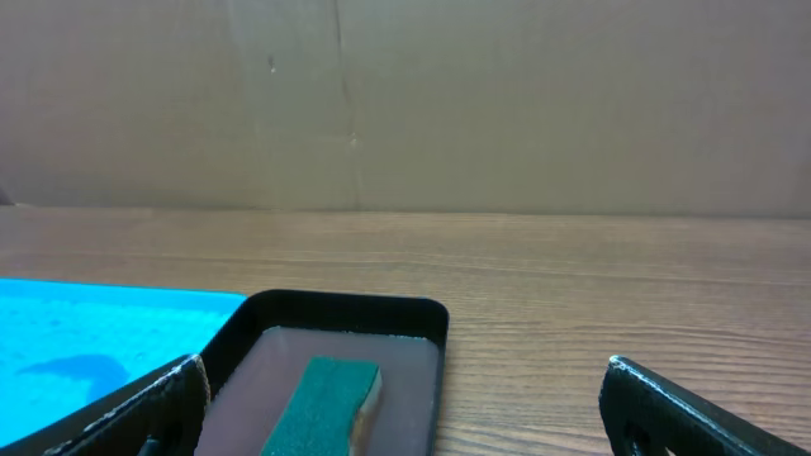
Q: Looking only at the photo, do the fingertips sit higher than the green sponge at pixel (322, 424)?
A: Yes.
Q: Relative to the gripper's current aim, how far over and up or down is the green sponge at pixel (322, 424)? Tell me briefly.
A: Approximately 5 centimeters left and 15 centimeters down.
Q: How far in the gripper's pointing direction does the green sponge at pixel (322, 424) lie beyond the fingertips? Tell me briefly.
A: About 11 centimeters, forward only.
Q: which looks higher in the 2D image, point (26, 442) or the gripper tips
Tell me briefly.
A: The gripper tips are higher in the 2D image.
